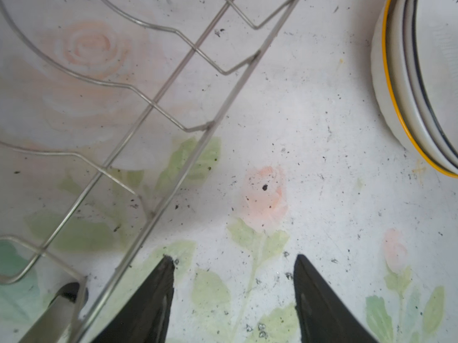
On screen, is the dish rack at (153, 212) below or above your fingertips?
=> above
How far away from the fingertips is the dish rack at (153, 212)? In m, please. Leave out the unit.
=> 0.069
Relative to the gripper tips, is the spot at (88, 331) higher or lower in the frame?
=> lower
